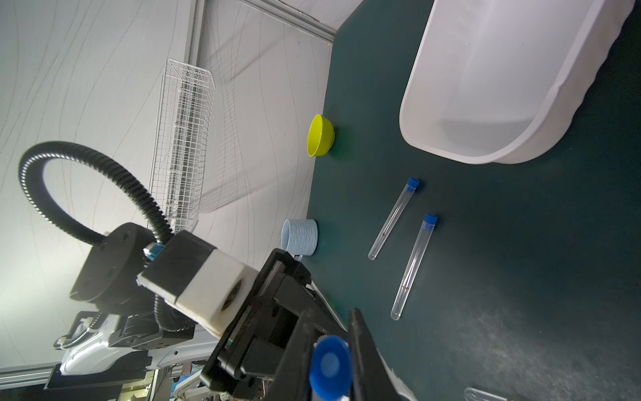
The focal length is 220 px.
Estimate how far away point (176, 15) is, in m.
0.585
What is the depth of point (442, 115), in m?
0.300
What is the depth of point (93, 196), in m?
0.560
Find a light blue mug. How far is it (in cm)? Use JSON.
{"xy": [299, 234], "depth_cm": 62.5}
